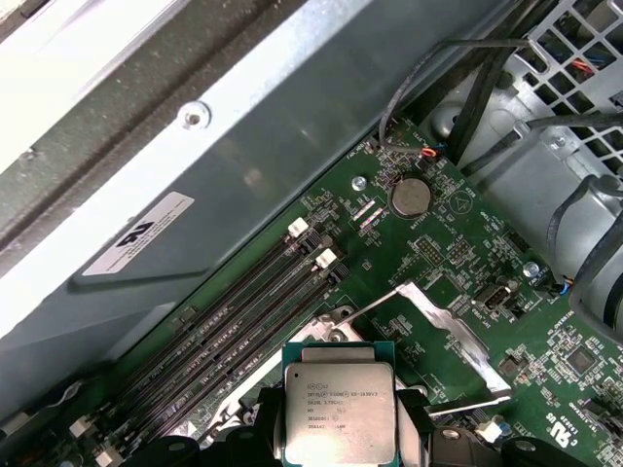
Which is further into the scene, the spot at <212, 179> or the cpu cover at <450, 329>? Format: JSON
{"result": "cpu cover at <450, 329>"}
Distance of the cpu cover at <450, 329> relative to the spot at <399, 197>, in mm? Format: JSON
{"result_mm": 72}
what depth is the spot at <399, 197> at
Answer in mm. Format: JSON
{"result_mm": 199}
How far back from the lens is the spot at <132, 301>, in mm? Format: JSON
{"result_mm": 141}
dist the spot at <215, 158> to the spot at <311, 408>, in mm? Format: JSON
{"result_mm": 100}
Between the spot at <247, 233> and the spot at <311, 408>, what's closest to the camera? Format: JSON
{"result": "spot at <311, 408>"}
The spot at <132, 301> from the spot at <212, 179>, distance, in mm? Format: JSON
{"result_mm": 66}
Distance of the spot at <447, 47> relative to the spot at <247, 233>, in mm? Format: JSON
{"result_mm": 130}
